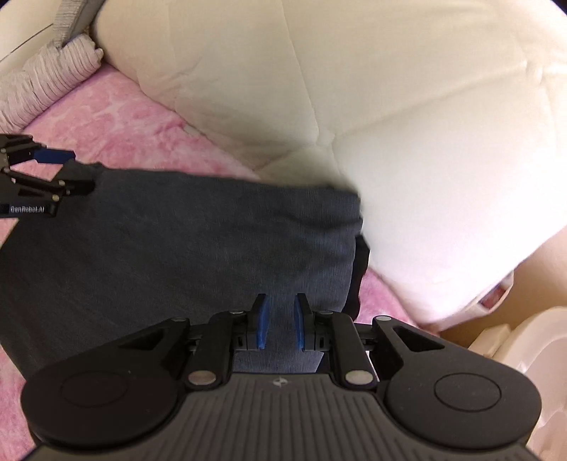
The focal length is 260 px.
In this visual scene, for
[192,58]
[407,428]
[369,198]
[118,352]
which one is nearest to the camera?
[407,428]

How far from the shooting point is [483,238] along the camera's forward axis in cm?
17.8

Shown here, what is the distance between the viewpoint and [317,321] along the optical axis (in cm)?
9.9

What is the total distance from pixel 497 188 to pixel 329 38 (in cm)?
17.9

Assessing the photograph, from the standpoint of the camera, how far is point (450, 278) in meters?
0.213

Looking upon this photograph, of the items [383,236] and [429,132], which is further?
[383,236]

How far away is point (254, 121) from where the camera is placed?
253 mm

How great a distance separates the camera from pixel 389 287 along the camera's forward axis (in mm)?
232

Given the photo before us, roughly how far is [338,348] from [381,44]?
0.203m

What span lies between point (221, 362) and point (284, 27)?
0.251m

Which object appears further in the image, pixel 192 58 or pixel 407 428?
pixel 192 58

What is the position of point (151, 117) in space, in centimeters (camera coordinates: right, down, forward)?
(-22.4, -21.5, 38.8)

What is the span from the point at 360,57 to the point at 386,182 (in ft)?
0.342

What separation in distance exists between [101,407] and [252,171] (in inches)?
11.47

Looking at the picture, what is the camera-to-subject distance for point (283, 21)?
6.92 inches

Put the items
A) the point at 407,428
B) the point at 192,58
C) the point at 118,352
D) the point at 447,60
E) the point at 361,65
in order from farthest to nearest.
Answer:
1. the point at 192,58
2. the point at 361,65
3. the point at 447,60
4. the point at 118,352
5. the point at 407,428

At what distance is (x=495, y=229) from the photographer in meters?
0.168

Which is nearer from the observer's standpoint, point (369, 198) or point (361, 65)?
point (361, 65)

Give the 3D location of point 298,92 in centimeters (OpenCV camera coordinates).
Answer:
(1.7, -12.8, 20.3)

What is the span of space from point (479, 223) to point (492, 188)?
1.32 inches

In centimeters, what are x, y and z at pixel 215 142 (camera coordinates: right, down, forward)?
(-8.5, -13.2, 33.0)

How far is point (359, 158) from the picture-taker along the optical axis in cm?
20.1

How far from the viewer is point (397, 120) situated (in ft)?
0.555
